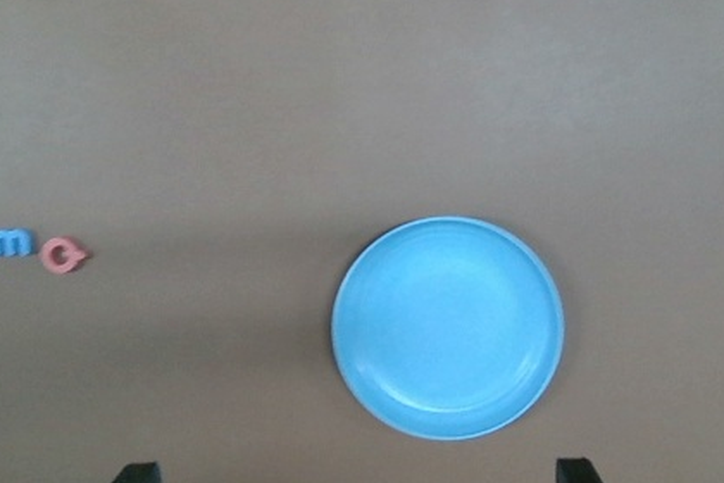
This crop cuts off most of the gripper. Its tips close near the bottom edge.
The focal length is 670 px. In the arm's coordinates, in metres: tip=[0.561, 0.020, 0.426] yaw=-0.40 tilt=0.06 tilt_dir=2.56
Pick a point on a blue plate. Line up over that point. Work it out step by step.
Blue plate: at (447, 326)
Spot straight below the gripper: (416, 244)
Offset right in the picture ~ 0.026 m
Offset up in the picture ~ -0.074 m
Picture right, in the arm's axes = (cos(yaw), sin(yaw)) = (cos(-0.40), sin(-0.40)) = (0.921, -0.389)
Picture up, in the arm's axes = (-sin(yaw), cos(yaw)) = (0.389, 0.921)
Move = offset right * picture right + offset up * picture up = 0.026 * (0.921, -0.389) + (-0.074) * (0.389, 0.921) = (-0.005, -0.078) m
New position = tip + move = (0.561, 0.020) + (-0.005, -0.078) = (0.556, -0.058) m
Distance to move = sqrt((-0.005)**2 + (-0.078)**2) = 0.078 m
Lined up to begin with (within 0.02 m)? 0.078 >= 0.02, so no
